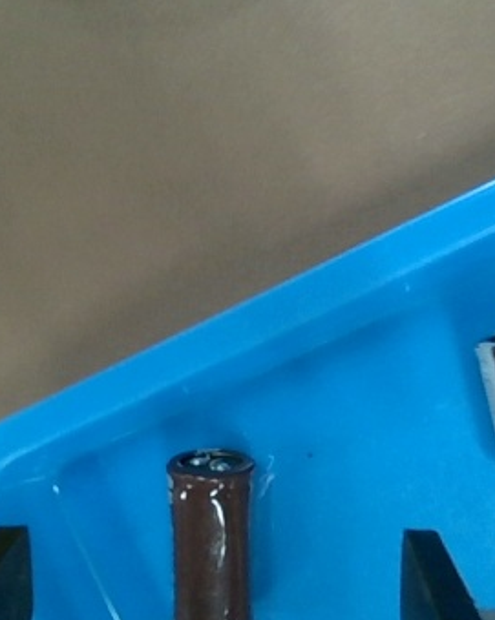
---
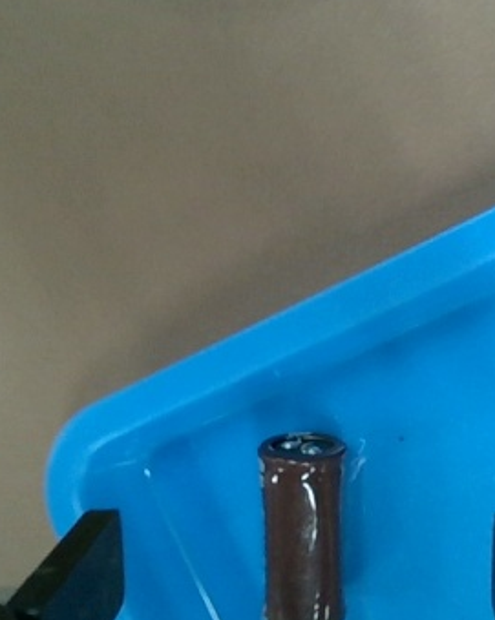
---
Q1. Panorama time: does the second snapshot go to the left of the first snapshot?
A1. yes

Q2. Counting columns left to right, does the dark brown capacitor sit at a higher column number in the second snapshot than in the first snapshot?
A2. yes

